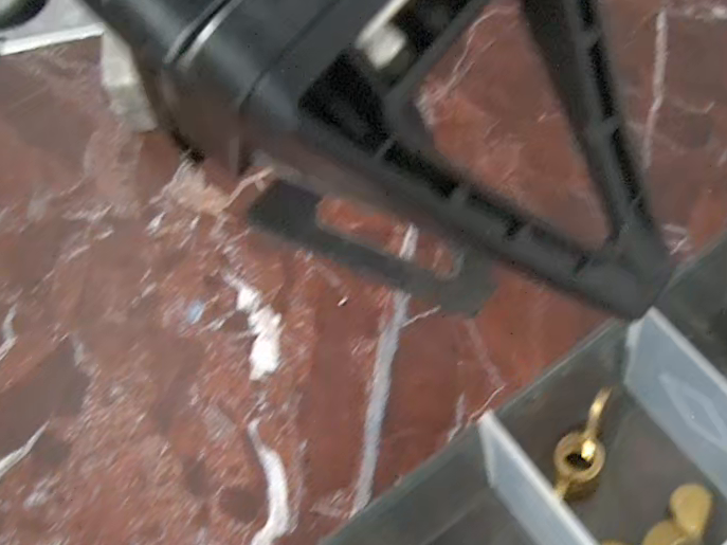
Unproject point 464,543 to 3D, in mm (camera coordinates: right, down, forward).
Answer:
(37, 91, 250)

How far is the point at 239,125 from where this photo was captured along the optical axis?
114mm

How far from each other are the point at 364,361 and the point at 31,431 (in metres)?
0.136

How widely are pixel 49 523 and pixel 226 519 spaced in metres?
0.068

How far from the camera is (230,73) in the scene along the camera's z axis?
0.105 metres

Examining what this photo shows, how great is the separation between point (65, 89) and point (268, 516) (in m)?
0.271

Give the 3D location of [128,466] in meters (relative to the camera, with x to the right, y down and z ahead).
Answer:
(-0.089, 0.072, 0.298)

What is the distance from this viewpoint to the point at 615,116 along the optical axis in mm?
127

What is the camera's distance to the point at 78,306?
348 mm

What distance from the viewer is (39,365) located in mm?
334

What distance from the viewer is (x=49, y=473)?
0.997 feet

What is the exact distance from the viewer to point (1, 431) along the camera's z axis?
0.320 m

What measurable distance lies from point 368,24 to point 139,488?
234 mm

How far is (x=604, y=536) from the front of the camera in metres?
0.240

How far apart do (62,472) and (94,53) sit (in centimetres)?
24.3

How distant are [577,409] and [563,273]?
13.9 centimetres

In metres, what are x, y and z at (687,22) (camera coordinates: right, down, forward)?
(0.181, -0.130, 0.381)

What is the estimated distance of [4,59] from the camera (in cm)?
46.0
